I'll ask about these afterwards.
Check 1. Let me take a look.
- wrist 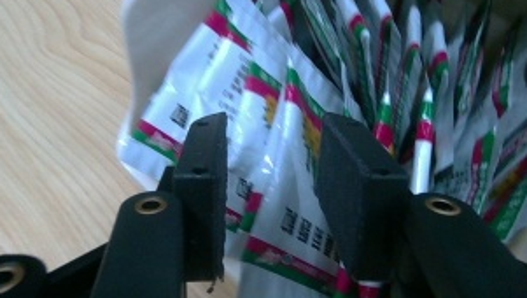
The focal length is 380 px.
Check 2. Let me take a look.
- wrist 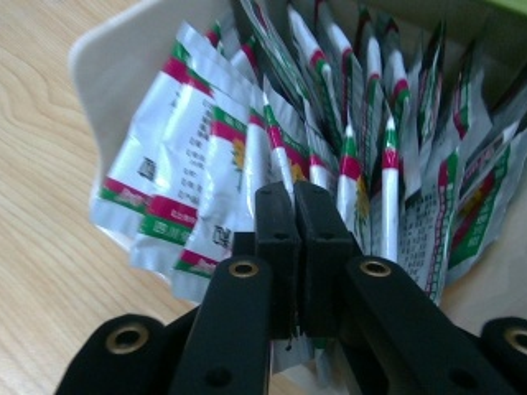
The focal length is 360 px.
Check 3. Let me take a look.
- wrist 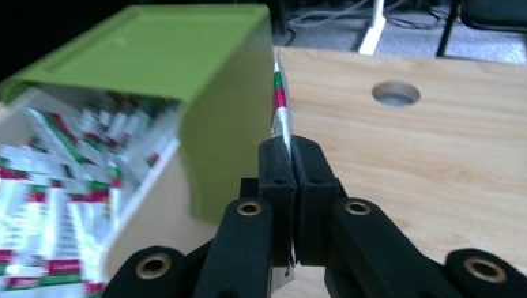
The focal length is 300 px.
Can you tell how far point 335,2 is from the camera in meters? The camera is 1.958 metres from point 335,2.
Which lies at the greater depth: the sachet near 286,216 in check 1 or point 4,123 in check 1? Point 4,123 in check 1 is more distant.
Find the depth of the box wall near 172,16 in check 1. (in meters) Depth: 0.132 metres.
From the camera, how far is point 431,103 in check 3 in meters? Close to 0.312 metres.
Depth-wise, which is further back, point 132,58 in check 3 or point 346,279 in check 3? Point 132,58 in check 3.
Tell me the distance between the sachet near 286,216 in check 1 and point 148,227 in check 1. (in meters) Close to 0.058 metres.
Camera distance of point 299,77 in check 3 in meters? Somewhere near 0.381 metres.
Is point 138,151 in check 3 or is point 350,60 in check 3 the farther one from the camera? The farther one is point 350,60 in check 3.
